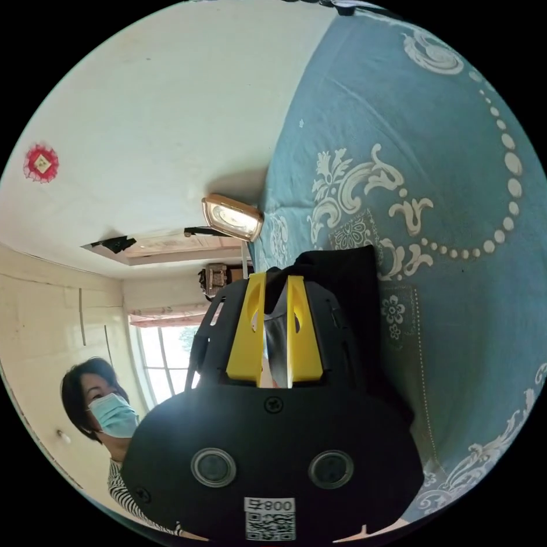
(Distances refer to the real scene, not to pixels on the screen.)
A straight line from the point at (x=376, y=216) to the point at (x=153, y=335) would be 5.579 meters long.
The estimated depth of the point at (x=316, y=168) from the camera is 0.403 meters.
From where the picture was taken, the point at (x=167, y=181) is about 0.820 meters away.
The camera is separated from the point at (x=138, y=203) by 0.945 meters.
